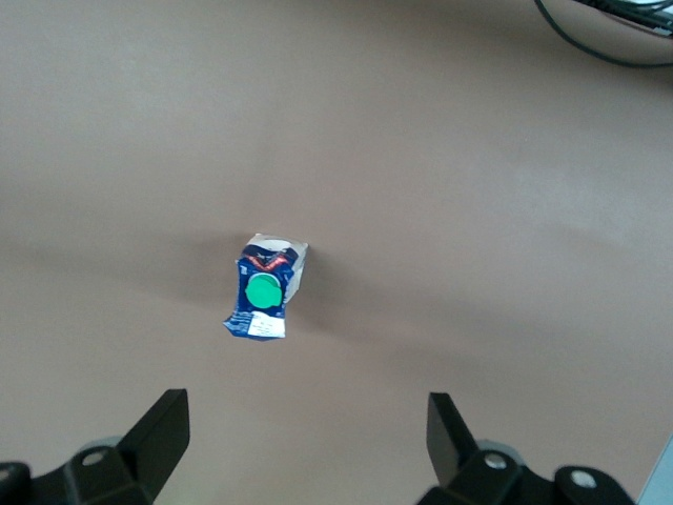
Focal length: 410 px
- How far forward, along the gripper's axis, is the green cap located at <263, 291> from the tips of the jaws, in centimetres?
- 23.8 cm forward.
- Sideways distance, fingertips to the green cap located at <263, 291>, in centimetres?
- Estimate: 6.1 cm to the left.
